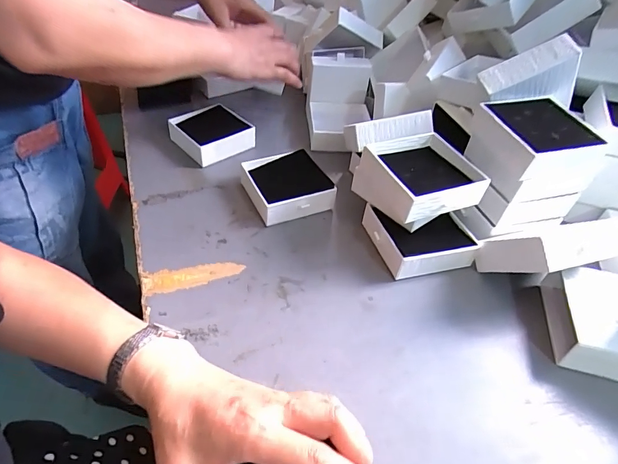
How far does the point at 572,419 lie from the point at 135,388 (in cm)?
33.2

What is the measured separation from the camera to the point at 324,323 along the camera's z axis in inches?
14.35

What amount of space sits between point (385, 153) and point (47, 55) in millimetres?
315

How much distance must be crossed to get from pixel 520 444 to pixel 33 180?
58.3cm

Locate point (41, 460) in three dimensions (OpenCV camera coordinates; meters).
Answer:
(-0.213, 0.182, 0.301)

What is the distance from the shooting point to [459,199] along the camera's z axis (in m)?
0.391

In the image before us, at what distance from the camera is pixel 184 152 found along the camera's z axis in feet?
1.775

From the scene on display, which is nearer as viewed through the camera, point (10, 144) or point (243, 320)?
point (243, 320)

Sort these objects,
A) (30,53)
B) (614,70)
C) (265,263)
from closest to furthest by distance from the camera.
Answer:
(30,53)
(265,263)
(614,70)

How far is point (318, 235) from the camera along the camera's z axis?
0.449 meters

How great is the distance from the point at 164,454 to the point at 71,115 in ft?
1.544

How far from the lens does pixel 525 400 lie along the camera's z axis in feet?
1.109

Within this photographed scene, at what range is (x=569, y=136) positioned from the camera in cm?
40.5

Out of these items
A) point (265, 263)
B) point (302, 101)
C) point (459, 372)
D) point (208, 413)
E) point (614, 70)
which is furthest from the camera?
point (302, 101)

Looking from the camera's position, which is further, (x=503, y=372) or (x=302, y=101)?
(x=302, y=101)

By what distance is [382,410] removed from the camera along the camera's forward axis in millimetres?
316

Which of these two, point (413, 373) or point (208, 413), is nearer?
point (208, 413)

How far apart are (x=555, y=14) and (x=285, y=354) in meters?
0.494

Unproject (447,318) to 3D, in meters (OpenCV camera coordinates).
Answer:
(0.129, 0.081, 0.388)

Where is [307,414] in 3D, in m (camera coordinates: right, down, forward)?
(-0.002, 0.107, 0.235)

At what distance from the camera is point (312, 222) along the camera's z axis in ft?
1.537

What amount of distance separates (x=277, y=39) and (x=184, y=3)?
0.255 meters

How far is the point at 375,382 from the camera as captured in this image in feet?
1.087
